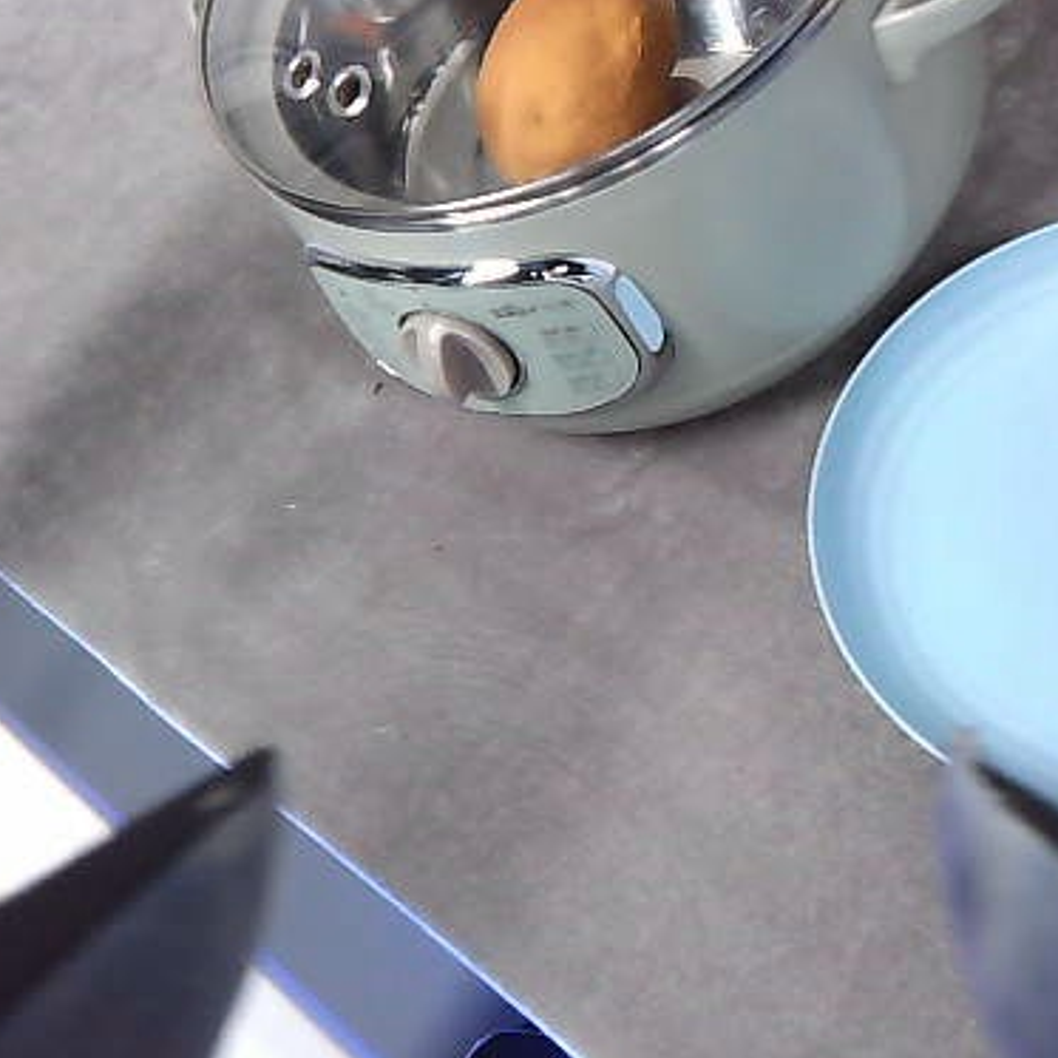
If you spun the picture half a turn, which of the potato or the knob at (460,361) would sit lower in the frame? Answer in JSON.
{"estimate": "the potato"}
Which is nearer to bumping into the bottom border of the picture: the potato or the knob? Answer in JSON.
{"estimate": "the knob"}
